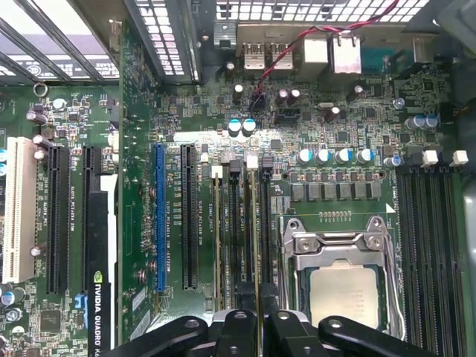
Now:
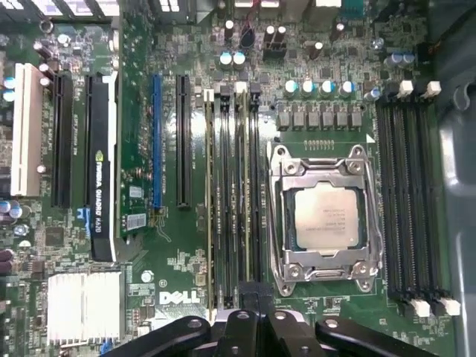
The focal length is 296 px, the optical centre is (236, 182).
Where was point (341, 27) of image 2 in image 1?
[360, 89]
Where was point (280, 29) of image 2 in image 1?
[293, 92]
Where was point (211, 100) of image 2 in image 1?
[219, 176]
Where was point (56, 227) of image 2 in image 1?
[52, 310]
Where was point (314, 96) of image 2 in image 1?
[330, 163]
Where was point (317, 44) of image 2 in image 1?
[334, 109]
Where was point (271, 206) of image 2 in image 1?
[283, 284]
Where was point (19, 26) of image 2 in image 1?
[12, 89]
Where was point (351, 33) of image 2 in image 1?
[369, 92]
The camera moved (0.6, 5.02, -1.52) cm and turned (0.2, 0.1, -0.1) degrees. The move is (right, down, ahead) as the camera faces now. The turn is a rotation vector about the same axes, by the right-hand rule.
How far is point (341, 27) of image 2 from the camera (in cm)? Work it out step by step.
Same point in image 1: (360, 89)
Lens distortion: small
Corrected for the turn = (360, 89) rotated by (-0.2, -0.1, 0.1) degrees = (359, 90)
Disparity in y = 90 − 27 = 63 px
Pixels from centre = 90 − 182 = -92 px
Depth = (focal length × move down − pixels from centre × move ahead) ÷ disparity = (296 × 5.02 − (-92) × (-1.52)) ÷ 63 = (1485.92 − 139.84) ÷ 63 = 1346.08 ÷ 63 = 21.4 cm
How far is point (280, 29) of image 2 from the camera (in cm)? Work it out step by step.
Same point in image 1: (293, 92)
Lens distortion: small
Corrected for the turn = (293, 92) rotated by (-0.2, -0.1, 0.1) degrees = (293, 93)
Disparity in y = 93 − 29 = 64 px
Pixels from centre = 93 − 182 = -89 px
Depth = (focal length × move down − pixels from centre × move ahead) ÷ disparity = (296 × 5.02 − (-89) × (-1.52)) ÷ 64 = (1485.92 − 135.28) ÷ 64 = 1350.64 ÷ 64 = 21.1 cm
